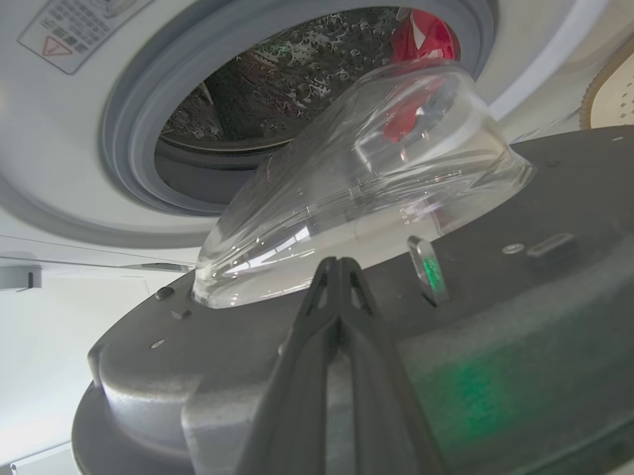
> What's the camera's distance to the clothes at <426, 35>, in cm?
approximately 24.9 centimetres
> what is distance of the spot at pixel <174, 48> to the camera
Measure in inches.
approximately 6.2 inches
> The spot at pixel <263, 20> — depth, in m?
approximately 0.157 metres
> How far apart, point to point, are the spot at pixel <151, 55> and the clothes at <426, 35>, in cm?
approximately 19.5 centimetres
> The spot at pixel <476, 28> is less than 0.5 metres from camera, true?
yes
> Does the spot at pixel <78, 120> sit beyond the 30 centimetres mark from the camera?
no
